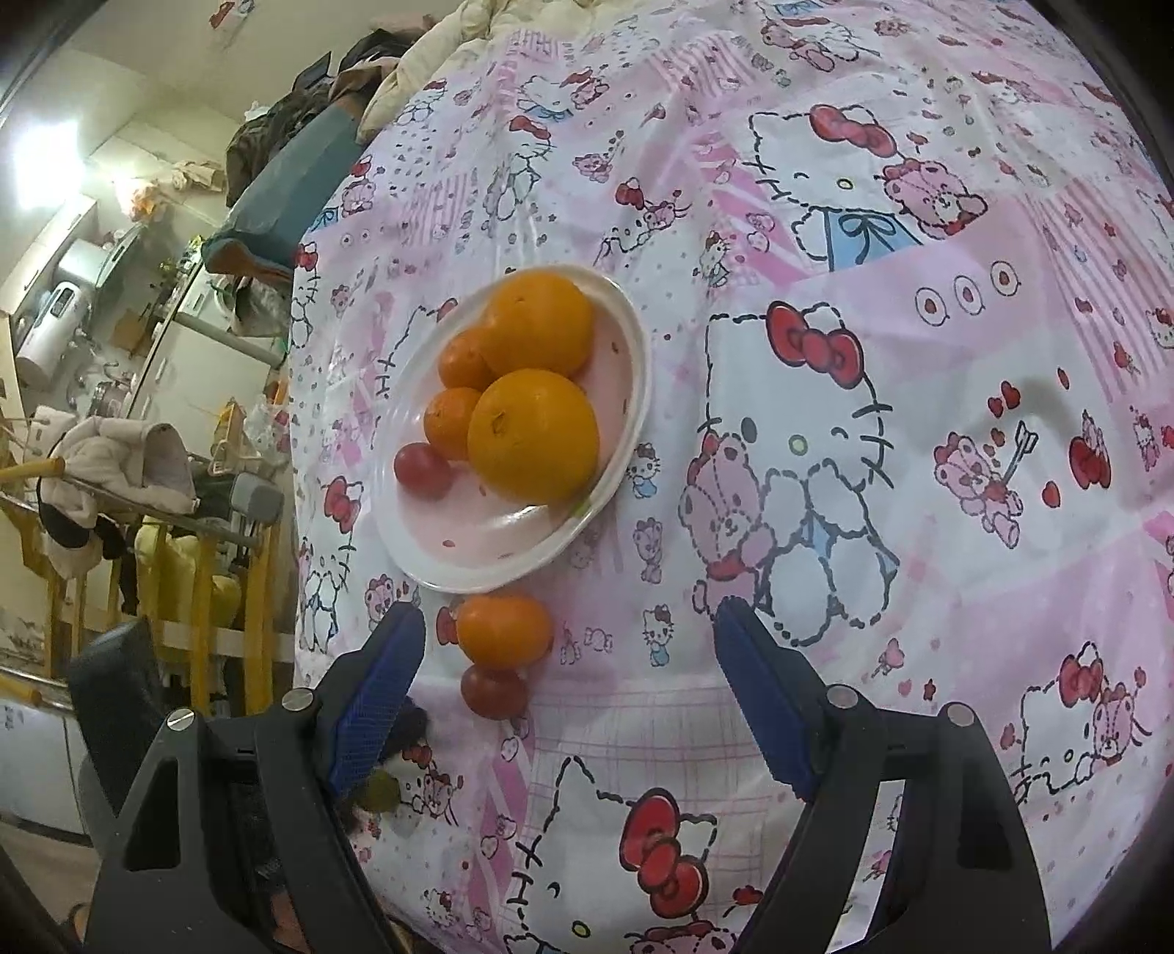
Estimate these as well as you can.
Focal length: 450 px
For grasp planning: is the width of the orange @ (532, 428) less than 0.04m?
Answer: Nope.
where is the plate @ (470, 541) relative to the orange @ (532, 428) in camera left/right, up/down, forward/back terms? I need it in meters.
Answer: Left: 0.039m; down: 0.054m; forward: 0.062m.
